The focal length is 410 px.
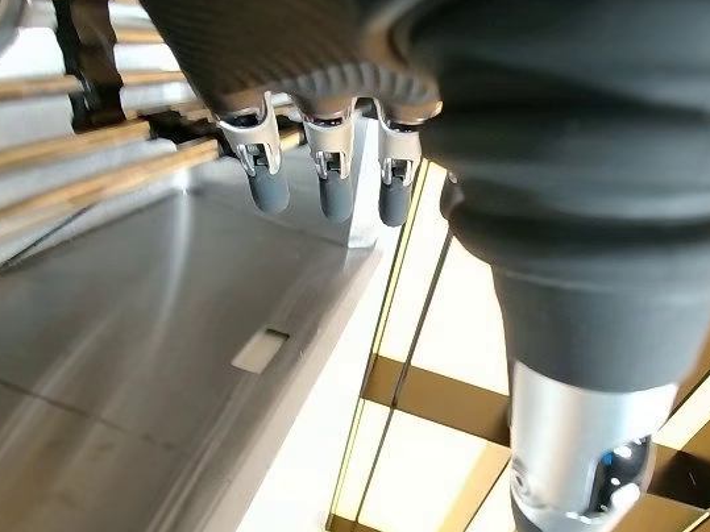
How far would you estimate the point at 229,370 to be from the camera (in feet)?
0.892

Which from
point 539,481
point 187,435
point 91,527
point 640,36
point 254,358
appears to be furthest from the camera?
point 254,358

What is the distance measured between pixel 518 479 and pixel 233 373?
0.725 feet

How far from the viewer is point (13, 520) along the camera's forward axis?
0.548 ft

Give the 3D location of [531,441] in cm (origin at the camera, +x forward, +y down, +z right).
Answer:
(7.5, 3.4, 3.4)

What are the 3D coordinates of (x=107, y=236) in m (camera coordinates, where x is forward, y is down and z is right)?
(0.389, -0.026, -0.225)

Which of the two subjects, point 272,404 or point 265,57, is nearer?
point 265,57

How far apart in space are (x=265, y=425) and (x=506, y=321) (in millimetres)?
201

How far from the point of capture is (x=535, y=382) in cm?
7.0

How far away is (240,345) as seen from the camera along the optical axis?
29.6 centimetres

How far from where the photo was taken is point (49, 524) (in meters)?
0.168

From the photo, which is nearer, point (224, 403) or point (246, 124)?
point (246, 124)

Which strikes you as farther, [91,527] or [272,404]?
[272,404]

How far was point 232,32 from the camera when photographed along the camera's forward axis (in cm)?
8.1

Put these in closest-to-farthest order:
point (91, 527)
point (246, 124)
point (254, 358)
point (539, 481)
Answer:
point (539, 481) < point (246, 124) < point (91, 527) < point (254, 358)

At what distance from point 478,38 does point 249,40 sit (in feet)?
0.154

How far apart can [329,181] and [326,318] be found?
0.186 m

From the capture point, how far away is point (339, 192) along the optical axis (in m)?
0.189

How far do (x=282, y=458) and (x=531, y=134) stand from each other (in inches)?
9.24

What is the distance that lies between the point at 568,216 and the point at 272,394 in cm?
23.7

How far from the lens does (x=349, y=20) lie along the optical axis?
0.068m

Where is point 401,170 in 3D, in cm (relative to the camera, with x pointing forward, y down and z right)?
(17.1, -3.8, 1.9)

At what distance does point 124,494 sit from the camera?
186mm
